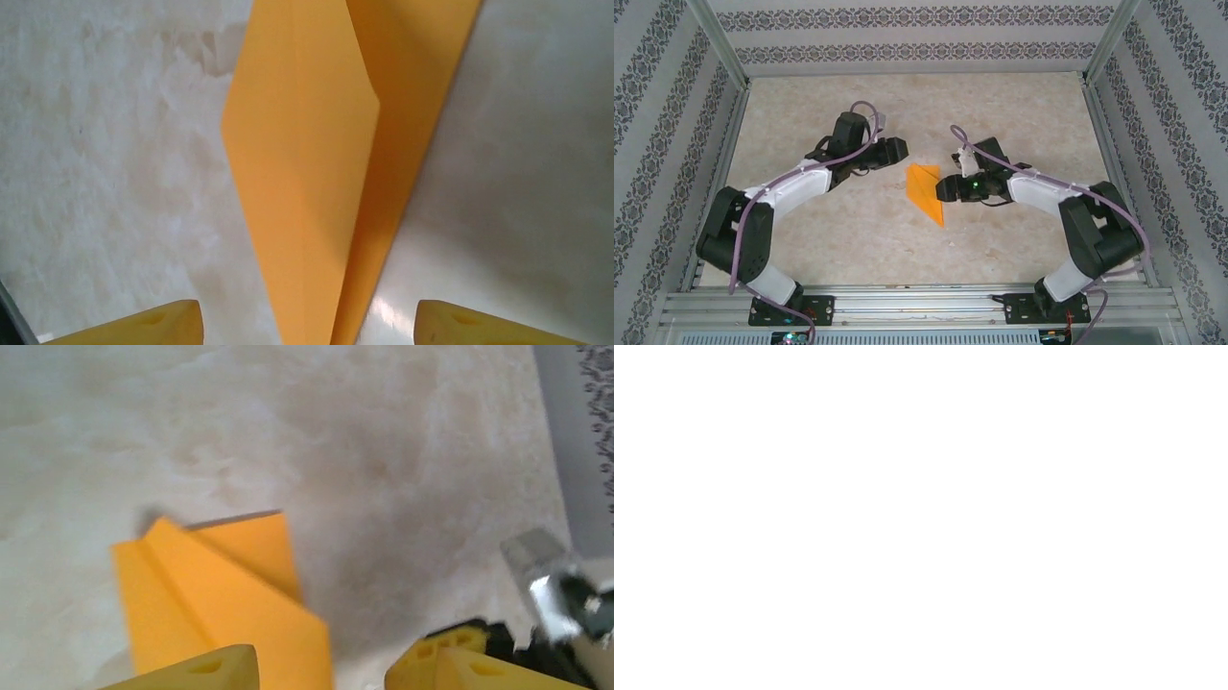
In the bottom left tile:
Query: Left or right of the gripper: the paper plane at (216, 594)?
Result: left
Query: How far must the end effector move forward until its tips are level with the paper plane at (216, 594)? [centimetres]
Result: 10.4cm
